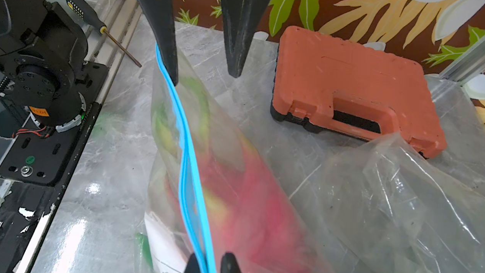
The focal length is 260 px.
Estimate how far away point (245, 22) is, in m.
0.164
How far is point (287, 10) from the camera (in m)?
0.550
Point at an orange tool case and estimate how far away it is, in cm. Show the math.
Position in the image: (347, 88)
Edges: (276, 71), (437, 116)
Span in the image = √((437 - 276)² + (116 - 71)²) = 167 px
Real span ≈ 27.0 cm
Distance from the camera = focal length · real span / span in the image = 260 · 27.0 / 167 = 42.0 cm
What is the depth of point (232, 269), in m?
0.083
